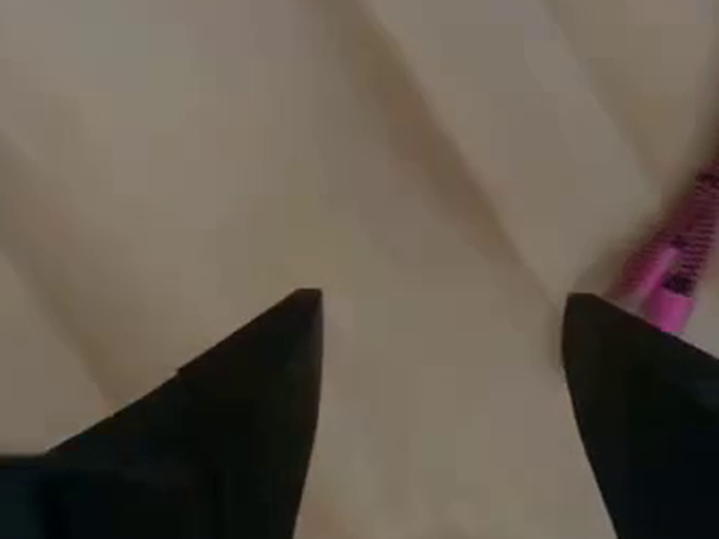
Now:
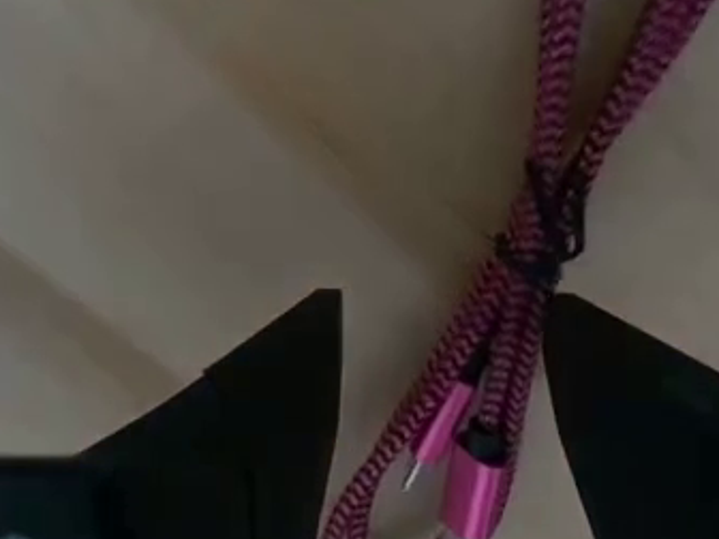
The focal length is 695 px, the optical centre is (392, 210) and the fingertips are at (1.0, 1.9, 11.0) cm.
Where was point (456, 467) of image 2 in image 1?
[660, 298]
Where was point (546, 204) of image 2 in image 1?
out of view
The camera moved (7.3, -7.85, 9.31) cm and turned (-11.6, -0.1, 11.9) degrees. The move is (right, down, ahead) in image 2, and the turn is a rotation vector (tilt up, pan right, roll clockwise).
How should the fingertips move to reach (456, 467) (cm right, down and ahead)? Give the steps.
Match in image 1: (660, 298)
Lens distortion: small
With the camera's turn undone = (660, 298) rotated by (11.6, 0.1, -11.9) degrees = (660, 100)
Disparity in y = 100 - 467 = -367 px
Pixels from centre = 100 - 210 = -110 px
Depth = (focal length × move down - pixels from centre × move ahead) / disparity = (695 × (-7.85) - (-110) × 9.31) / (-367) = (-5455.75 - (-1024.1)) / (-367) = -4431.65 / (-367) = 12.1 cm
Right of the camera = (x - centre x) × depth / focal length = (456 - 392) × 12.1 / 695 = 1.1 cm
Down from the camera = (y - centre y) × depth / focal length = (467 - 210) × 12.1 / 695 = 4.5 cm
From the fingertips = (right, down, depth) - fingertips = (1.1, 4.5, 12.1) - (1.0, 1.9, 11.0) = (0.1, 2.6, 1.1) cm
Between the fingers? no
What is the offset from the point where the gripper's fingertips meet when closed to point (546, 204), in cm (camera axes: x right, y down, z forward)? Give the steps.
Match in image 1: out of view, so can't triangulate
Estimated depth ≈ 11.3 cm
Right of the camera = (x - centre x) × depth / focal length = (546 - 392) × 11.3 / 695 = 2.5 cm
Down from the camera = (y - centre y) × depth / focal length = (204 - 210) × 11.3 / 695 = -0.1 cm
From the fingertips = (right, down, depth) - fingertips = (2.5, -0.1, 11.3) - (1.0, 1.9, 11.0) = (1.5, -2.0, 0.3) cm
Between the fingers? maybe
